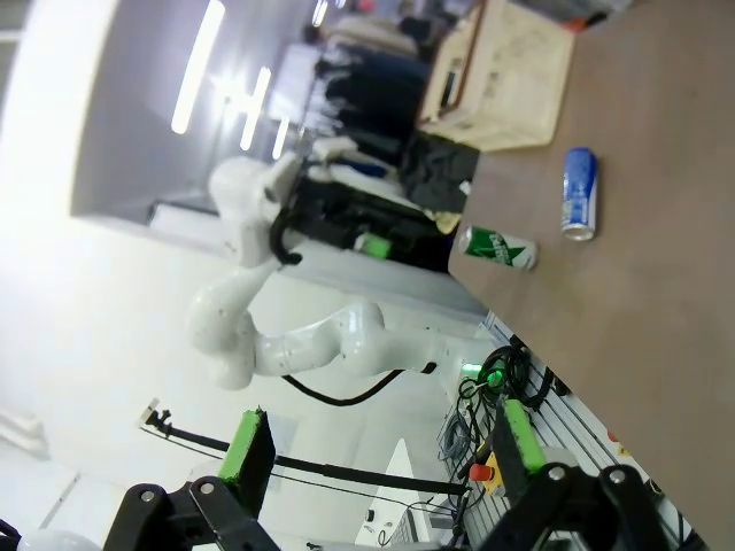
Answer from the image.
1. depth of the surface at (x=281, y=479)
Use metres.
1.88 meters
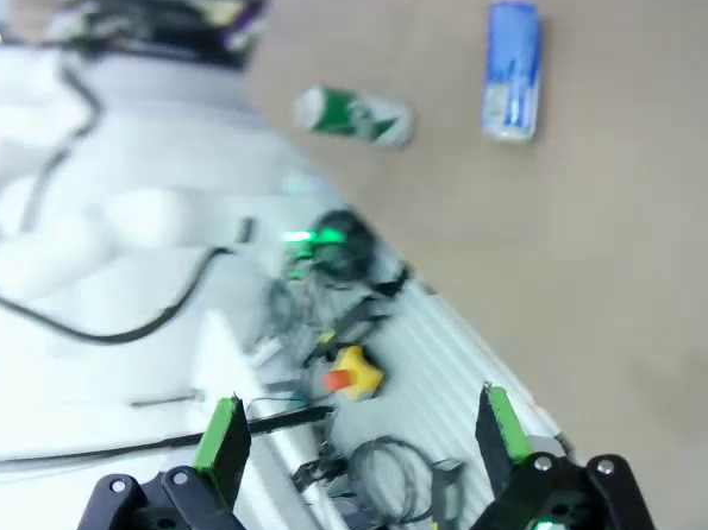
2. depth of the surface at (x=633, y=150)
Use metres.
0.32 meters
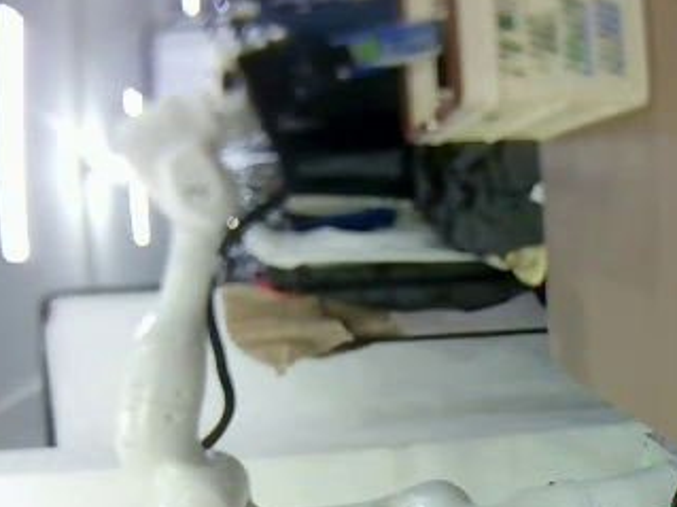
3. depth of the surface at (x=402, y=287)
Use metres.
1.63 meters
